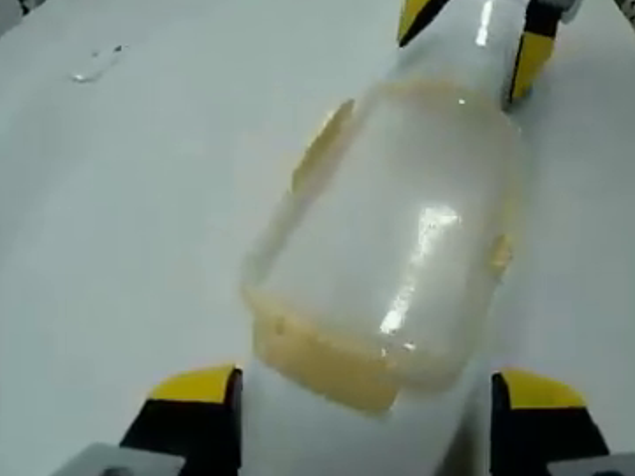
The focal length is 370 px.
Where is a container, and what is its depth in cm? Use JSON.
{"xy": [377, 266], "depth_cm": 17.3}
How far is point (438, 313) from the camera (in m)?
0.159
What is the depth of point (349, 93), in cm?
25.2
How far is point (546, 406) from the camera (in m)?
0.080
